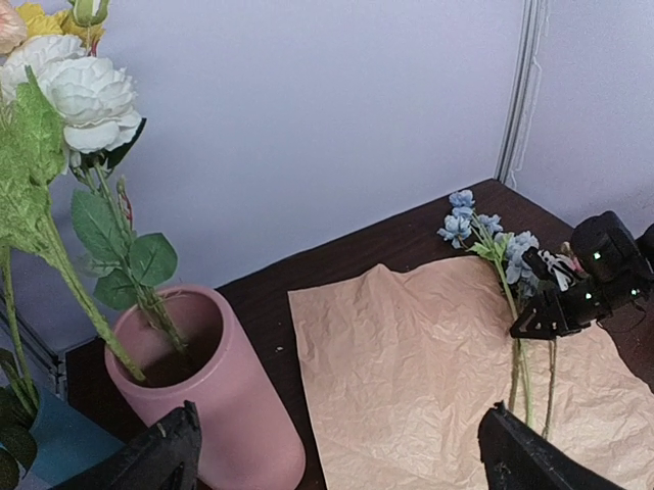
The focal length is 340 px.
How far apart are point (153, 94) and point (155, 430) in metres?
0.44

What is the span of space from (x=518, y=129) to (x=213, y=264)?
2.757 ft

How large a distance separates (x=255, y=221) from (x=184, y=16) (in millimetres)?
349

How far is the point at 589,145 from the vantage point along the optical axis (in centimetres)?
65.3

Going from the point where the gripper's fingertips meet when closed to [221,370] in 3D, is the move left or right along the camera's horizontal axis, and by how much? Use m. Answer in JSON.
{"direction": "left", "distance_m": 0.064}

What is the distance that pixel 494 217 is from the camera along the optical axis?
0.70 meters

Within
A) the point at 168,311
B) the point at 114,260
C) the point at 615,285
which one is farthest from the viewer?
the point at 615,285

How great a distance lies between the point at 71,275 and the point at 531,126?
992 millimetres

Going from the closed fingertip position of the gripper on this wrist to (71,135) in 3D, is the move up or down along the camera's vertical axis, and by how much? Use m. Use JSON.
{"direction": "up", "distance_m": 0.112}

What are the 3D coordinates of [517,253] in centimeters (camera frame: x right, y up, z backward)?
(32.7, 0.2, -56.4)

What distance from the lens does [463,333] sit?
1.600 feet

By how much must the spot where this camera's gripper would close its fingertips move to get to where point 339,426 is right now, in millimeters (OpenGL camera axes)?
(3, -157, -291)

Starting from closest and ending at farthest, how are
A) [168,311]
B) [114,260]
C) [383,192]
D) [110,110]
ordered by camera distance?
[110,110], [114,260], [168,311], [383,192]

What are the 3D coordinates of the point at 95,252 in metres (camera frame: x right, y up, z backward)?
(-0.153, 0.001, -0.181)

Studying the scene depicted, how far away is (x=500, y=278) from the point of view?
0.58 metres

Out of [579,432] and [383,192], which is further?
[383,192]

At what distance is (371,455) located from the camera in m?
0.36

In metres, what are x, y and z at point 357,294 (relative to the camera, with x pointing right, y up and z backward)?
(0.033, -0.065, -0.555)

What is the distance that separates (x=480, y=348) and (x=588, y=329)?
0.750ft

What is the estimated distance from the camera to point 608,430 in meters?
0.34

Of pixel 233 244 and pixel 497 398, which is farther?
pixel 233 244

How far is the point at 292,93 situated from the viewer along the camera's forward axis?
0.49 metres

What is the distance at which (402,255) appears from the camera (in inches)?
25.64

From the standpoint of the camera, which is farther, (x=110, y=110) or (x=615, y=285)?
(x=615, y=285)

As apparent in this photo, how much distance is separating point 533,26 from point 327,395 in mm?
925

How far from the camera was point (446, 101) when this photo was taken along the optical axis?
0.66 m

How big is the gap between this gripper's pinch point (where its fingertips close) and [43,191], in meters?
0.17
